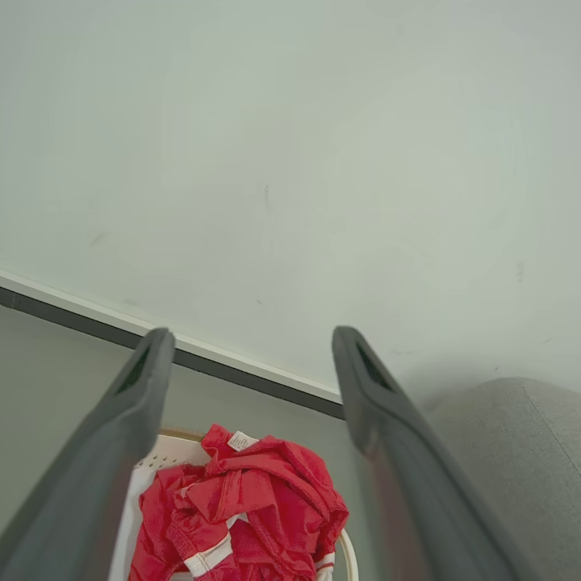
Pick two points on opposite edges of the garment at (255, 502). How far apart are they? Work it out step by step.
Real size ≈ 23.2 cm
Opposite edges: (140, 502), (343, 502)
Size in pixels = 343 − 140 = 203 px
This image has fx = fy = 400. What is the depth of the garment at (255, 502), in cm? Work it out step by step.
Depth = focal length × real size / size in pixels = 400 × 23.2 / 203 = 45.7 cm
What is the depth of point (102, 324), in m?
0.702
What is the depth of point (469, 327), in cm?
69.7
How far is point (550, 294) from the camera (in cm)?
65.1
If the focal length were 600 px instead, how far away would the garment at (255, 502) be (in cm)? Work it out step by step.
Depth = focal length × real size / size in pixels = 600 × 23.2 / 203 = 68.6 cm
